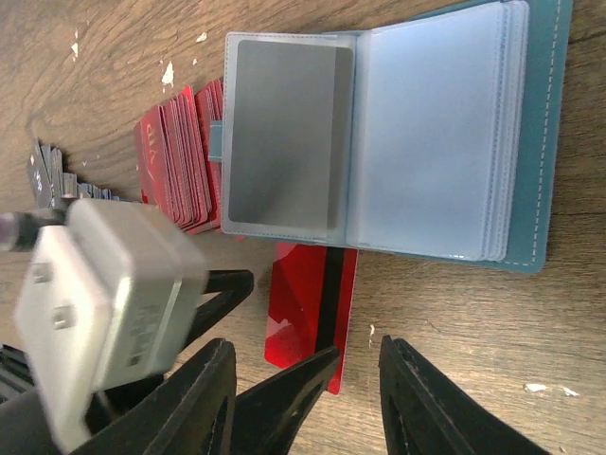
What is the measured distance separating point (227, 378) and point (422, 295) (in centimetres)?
10.6

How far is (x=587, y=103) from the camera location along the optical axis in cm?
12.9

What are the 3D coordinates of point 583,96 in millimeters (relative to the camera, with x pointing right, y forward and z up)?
(100, 130, 47)

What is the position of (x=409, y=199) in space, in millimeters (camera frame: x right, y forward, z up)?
(46, 155, 12)

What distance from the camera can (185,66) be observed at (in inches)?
10.25

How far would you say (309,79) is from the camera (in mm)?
171

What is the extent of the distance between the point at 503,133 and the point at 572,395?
0.331 feet

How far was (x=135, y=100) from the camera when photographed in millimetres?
299

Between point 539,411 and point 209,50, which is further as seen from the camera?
point 209,50

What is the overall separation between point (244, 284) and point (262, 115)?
96 millimetres

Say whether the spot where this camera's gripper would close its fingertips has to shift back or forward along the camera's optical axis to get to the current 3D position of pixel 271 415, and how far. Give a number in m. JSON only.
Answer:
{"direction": "forward", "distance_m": 0.033}

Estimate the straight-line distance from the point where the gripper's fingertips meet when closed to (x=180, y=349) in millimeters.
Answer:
42

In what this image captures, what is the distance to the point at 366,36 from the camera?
0.16 meters

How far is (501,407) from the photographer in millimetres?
150

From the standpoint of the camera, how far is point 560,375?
138 millimetres

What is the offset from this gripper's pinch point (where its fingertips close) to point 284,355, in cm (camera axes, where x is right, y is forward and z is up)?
(-1.1, 12.2, -4.1)

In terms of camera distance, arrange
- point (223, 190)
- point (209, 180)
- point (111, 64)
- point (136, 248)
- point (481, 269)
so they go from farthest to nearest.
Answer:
point (111, 64) → point (209, 180) → point (223, 190) → point (481, 269) → point (136, 248)

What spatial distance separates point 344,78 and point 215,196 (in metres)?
0.11

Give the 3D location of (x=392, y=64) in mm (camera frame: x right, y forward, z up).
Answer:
(39, 156, 69)

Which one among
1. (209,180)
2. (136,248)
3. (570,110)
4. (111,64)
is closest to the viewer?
(136,248)

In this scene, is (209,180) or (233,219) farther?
(209,180)

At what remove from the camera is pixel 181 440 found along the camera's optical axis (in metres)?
0.06

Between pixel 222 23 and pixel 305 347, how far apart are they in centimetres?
20.7

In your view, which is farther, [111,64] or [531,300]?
[111,64]

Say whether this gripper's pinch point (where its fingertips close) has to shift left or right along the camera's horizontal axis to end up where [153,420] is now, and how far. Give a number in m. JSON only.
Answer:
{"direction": "left", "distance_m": 0.024}

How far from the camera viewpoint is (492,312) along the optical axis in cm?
15.1

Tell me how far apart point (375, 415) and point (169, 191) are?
193 millimetres
